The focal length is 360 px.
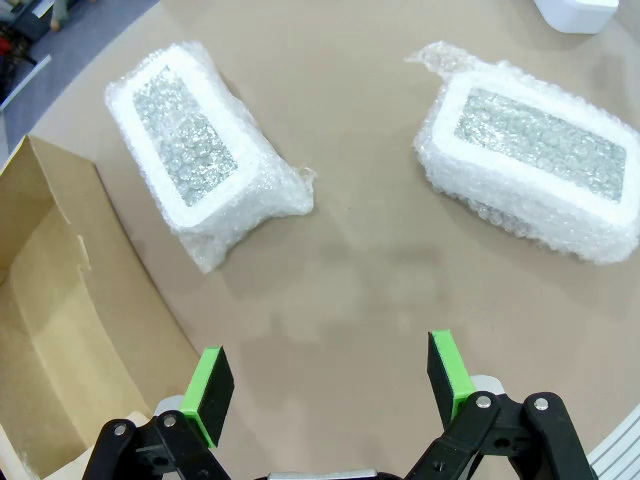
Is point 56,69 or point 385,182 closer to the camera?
point 385,182

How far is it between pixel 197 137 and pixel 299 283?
120mm

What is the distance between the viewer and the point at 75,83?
31.5cm

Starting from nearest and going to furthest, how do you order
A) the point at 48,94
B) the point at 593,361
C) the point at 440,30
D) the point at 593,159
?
1. the point at 593,159
2. the point at 593,361
3. the point at 440,30
4. the point at 48,94

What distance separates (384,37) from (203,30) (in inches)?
6.70

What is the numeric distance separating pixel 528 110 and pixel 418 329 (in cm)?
15.9

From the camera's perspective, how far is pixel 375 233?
0.247 metres

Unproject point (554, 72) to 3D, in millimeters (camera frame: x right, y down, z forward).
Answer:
(194, -145, 236)

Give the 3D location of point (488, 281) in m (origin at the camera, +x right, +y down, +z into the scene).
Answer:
(0.114, 0.025, 0.232)

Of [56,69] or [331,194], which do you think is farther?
[56,69]

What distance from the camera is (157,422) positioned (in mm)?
94

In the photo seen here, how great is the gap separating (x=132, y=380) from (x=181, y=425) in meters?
0.108

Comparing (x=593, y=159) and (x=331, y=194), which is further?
(x=331, y=194)

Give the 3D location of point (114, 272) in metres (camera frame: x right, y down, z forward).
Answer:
(-0.147, 0.019, 0.227)

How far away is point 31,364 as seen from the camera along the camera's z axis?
0.891 ft

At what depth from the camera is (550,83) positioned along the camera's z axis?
0.774 ft

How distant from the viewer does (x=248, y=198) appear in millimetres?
211

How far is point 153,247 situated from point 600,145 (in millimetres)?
328

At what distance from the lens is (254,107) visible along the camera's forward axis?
10.72 inches

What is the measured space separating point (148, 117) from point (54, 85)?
2139 millimetres

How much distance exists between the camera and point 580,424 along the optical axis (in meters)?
0.207

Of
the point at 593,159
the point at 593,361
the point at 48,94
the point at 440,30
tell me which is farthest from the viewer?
the point at 48,94

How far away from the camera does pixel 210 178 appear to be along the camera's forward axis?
0.693 feet
